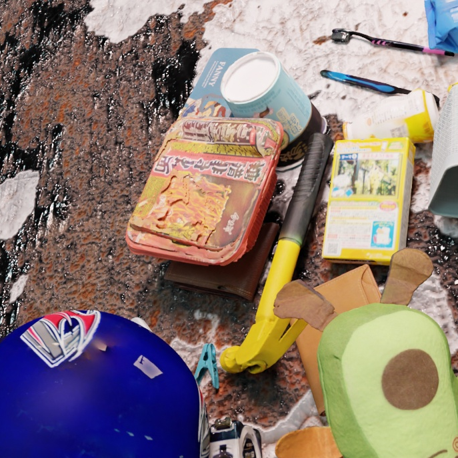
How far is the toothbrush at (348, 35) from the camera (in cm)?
80.5
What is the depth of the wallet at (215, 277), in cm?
74.7
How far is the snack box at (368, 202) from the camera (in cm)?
67.7
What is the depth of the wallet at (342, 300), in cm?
63.2
